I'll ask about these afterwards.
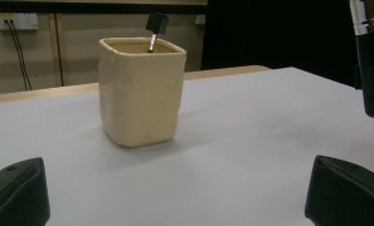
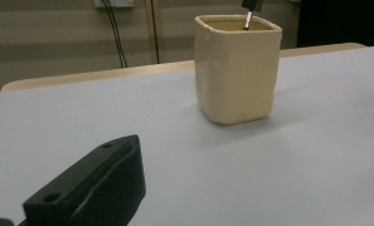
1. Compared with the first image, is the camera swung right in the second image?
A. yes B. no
B
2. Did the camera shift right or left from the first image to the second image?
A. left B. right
A
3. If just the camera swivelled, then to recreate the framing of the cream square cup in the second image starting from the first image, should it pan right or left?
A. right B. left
B
